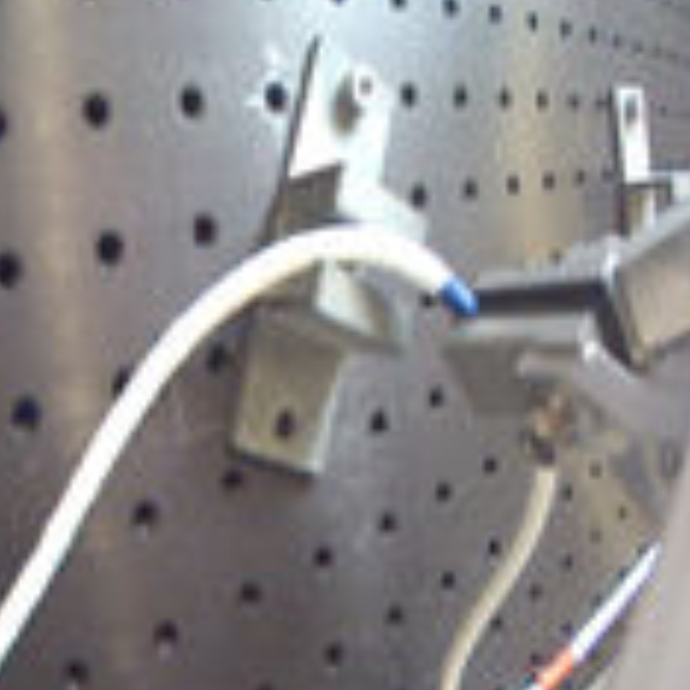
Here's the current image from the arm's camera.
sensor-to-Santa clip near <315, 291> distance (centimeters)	no Santa clip in this image
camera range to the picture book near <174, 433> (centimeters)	not in view
